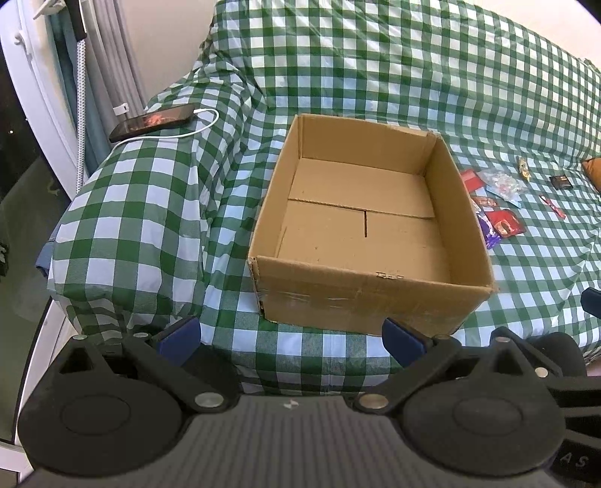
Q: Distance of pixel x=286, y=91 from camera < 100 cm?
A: yes
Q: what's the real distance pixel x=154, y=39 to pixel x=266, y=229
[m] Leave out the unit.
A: 0.933
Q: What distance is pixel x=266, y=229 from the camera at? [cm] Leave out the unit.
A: 34.7
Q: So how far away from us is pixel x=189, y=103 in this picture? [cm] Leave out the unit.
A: 46.4
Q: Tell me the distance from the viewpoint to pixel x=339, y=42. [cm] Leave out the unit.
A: 56.3
